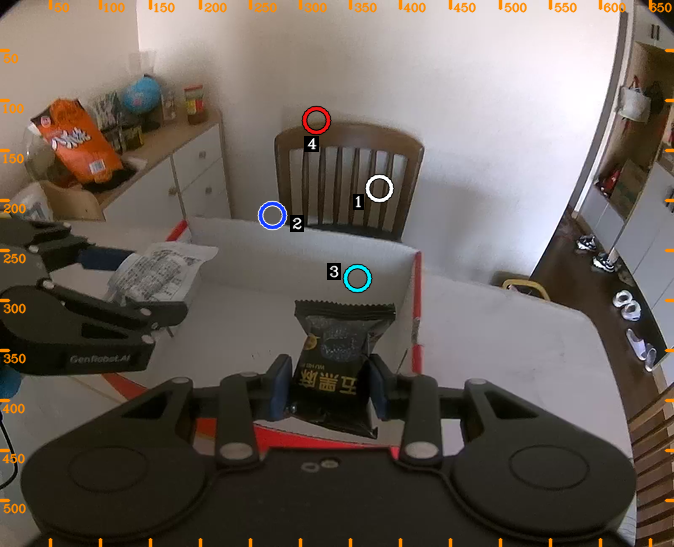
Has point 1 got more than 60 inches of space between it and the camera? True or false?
false
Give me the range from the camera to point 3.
14.1 inches
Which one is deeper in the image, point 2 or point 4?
point 2
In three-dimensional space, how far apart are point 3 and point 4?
29.9 inches
